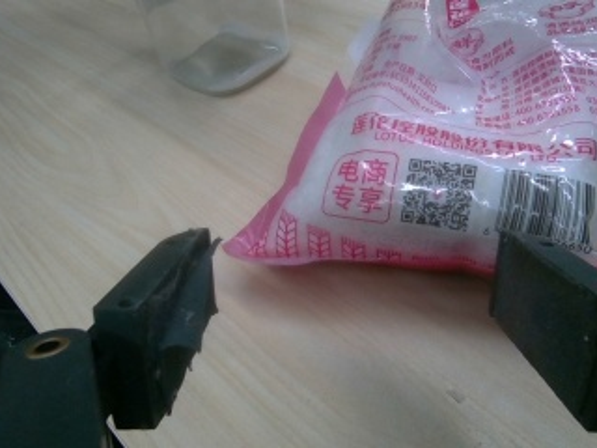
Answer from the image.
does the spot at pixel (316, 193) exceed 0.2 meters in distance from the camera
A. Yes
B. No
B
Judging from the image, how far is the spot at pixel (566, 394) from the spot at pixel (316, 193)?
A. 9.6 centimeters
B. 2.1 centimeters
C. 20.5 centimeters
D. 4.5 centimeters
A
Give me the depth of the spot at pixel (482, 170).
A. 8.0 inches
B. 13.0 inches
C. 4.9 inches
C
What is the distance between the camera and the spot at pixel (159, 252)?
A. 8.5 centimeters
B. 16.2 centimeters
A
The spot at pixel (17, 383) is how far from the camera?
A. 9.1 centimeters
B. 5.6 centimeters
B
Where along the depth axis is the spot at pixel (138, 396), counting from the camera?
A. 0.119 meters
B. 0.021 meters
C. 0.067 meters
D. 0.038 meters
C
